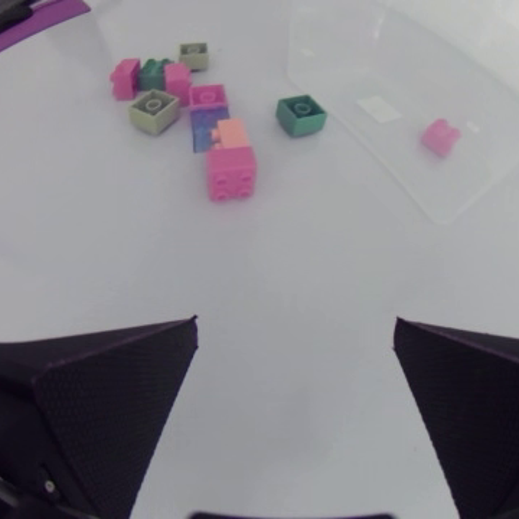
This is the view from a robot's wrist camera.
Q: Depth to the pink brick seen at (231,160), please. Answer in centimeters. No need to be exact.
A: 20
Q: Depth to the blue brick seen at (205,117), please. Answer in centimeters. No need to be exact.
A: 24
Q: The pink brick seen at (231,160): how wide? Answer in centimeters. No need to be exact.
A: 3
